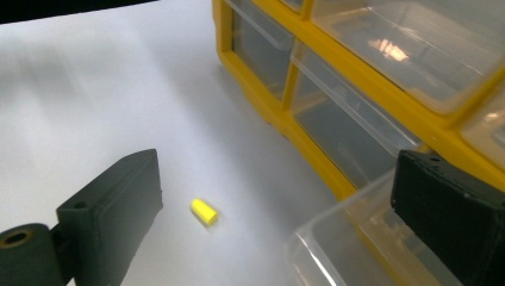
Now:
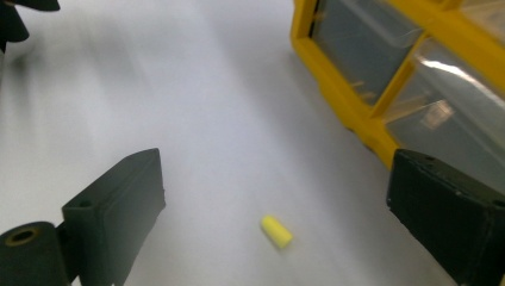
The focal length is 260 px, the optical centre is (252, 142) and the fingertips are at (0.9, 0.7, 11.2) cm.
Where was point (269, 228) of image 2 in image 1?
[197, 209]
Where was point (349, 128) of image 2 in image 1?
[267, 121]
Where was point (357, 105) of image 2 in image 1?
[272, 102]
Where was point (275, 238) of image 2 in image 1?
[203, 216]
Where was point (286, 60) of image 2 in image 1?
[216, 73]
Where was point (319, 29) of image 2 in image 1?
[240, 44]
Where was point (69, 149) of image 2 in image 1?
[8, 163]
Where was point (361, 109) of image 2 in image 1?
[274, 105]
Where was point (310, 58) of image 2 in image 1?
[233, 68]
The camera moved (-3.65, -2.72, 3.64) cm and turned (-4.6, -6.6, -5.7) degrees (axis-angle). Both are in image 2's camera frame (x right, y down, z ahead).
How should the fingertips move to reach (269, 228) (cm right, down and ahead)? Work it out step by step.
Match in image 1: (197, 209)
Lens distortion: small
Without the rotation = (197, 209) rotated by (4.6, 6.6, 5.7) degrees = (223, 182)
Shift in x = 223 - 269 = -46 px
Pixels from centre = 223 - 252 = -29 px
Depth = (focal length * move right - pixels from centre * move ahead) / shift = (260 * (-3.65) - (-29) * 3.64) / (-46) = (-949 - (-105.56)) / (-46) = -843.44 / (-46) = 18.3 cm
Right of the camera = (x - centre x) * depth / focal length = (269 - 252) * 18.3 / 260 = 1.2 cm
Down from the camera = (y - centre y) * depth / focal length = (228 - 142) * 18.3 / 260 = 6.1 cm
Offset = (right, down, depth) - fingertips = (1.2, 6.1, 18.3) - (0.9, 0.7, 11.2) = (0.3, 5.4, 7.1) cm
Between the fingers? no
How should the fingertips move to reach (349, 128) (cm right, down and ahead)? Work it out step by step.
Match in image 1: (267, 121)
Lens distortion: small
Without the rotation = (267, 121) rotated by (4.6, 6.6, 5.7) degrees = (301, 103)
Shift in x = 301 - 349 = -48 px
Pixels from centre = 301 - 252 = 49 px
Depth = (focal length * move right - pixels from centre * move ahead) / shift = (260 * (-3.65) - 49 * 3.64) / (-48) = (-949 - 178.36) / (-48) = -1127.36 / (-48) = 23.5 cm
Right of the camera = (x - centre x) * depth / focal length = (349 - 252) * 23.5 / 260 = 8.8 cm
Down from the camera = (y - centre y) * depth / focal length = (128 - 142) * 23.5 / 260 = -1.3 cm
Offset = (right, down, depth) - fingertips = (8.8, -1.3, 23.5) - (0.9, 0.7, 11.2) = (7.9, -2.0, 12.3) cm
Between the fingers? no
